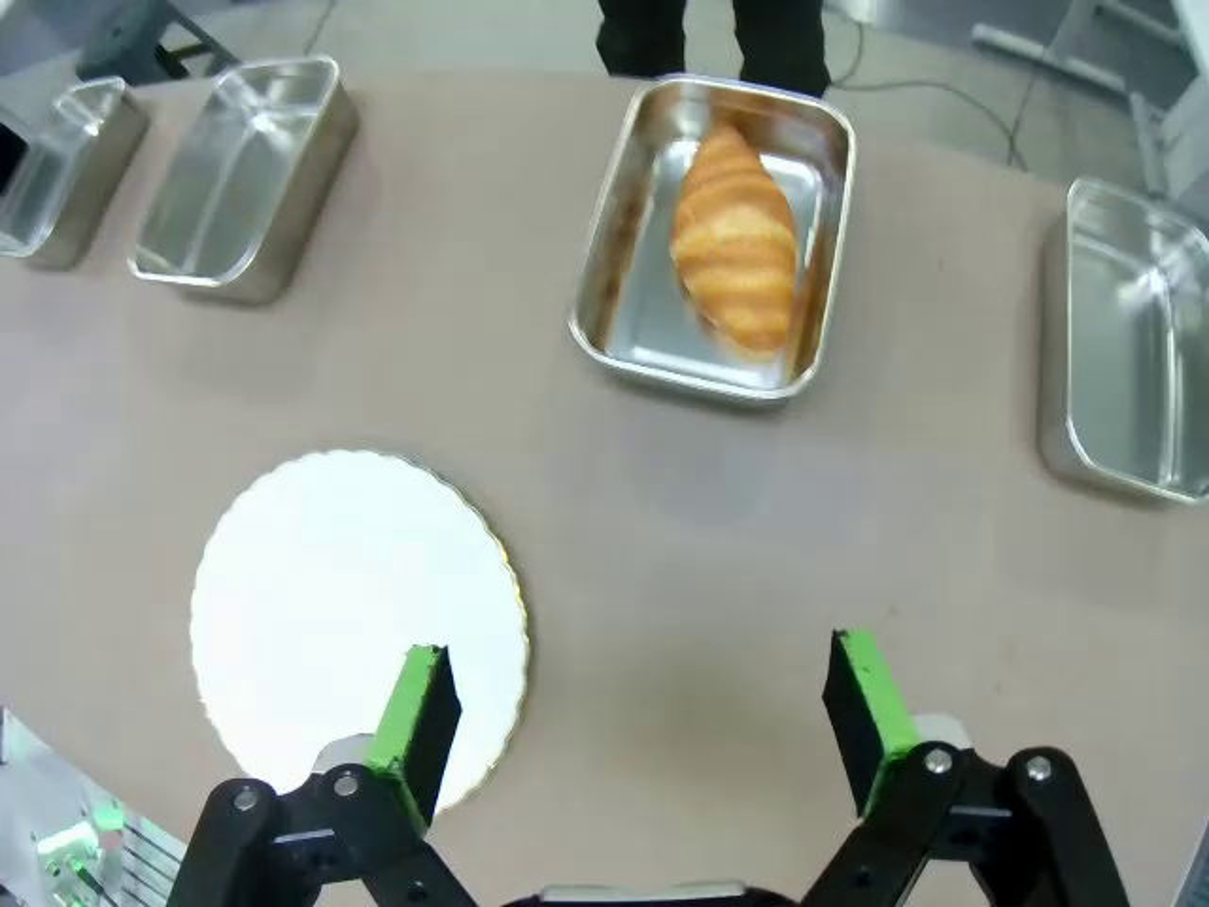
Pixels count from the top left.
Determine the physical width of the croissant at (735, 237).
Probably around 67 mm.
